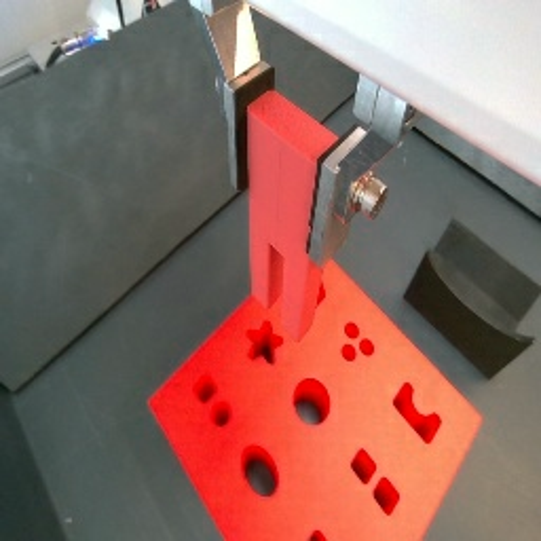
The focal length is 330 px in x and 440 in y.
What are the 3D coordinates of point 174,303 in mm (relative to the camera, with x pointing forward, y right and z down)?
(419, -114, 29)

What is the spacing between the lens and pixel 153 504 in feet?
1.061

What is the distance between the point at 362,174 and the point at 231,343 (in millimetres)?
255

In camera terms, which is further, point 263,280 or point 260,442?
point 260,442

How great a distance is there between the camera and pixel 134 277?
0.423 metres

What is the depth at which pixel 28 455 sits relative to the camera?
335 millimetres

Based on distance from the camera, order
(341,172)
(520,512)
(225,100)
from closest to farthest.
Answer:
(341,172) < (225,100) < (520,512)

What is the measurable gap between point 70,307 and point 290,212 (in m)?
0.345

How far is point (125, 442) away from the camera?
0.347m

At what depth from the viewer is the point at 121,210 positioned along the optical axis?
40.9 centimetres

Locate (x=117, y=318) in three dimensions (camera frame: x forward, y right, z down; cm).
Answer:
(41.0, -18.2, 4.2)

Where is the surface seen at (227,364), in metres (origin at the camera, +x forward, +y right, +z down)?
(0.333, -0.037, 0.069)

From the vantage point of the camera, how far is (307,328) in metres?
0.191

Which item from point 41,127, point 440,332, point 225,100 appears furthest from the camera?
point 440,332

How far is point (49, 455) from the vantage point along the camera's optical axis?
0.341 metres

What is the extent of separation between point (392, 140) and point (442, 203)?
45.7 centimetres

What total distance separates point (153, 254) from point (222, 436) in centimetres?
21.3

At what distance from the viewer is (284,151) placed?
0.421ft

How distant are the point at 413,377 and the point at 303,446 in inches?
4.86

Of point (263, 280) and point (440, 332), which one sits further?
point (440, 332)

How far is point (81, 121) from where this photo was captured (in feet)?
1.241

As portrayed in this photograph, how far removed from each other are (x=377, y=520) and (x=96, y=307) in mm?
348

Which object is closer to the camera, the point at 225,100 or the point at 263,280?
the point at 225,100
